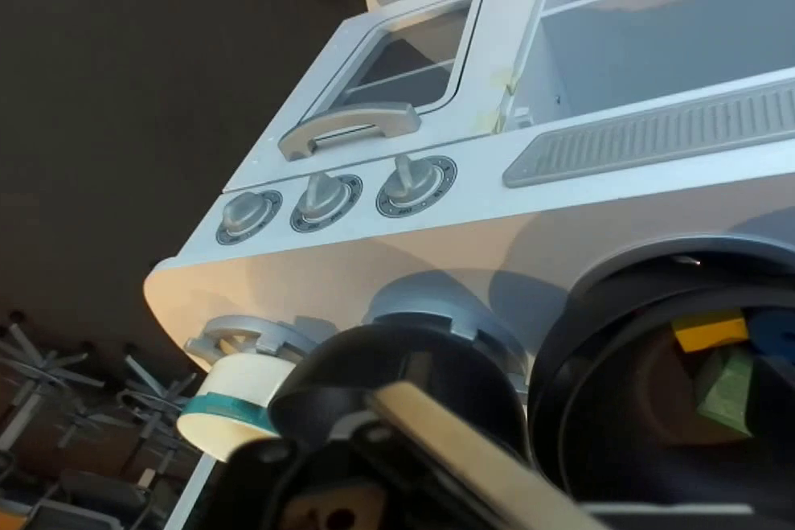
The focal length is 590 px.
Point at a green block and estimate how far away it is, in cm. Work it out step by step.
Pixel: (724, 376)
Endpoints: (722, 423), (724, 347)
Size in the image = sqrt((724 - 722)^2 + (423 - 347)^2) = 76 px
Real size ≈ 3.8 cm
Distance from the camera = focal length * real size / size in the image = 590 * 3.8 / 76 = 29.5 cm
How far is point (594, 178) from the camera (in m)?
0.31
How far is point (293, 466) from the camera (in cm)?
9.7
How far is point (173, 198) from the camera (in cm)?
224.8
